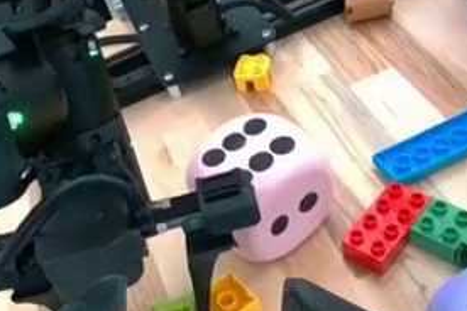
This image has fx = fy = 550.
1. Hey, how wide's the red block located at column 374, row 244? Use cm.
3.4 cm
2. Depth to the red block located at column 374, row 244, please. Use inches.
14.7 in
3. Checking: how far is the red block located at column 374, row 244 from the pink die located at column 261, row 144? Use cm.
10.3 cm
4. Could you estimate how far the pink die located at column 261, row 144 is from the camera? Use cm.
37.8 cm
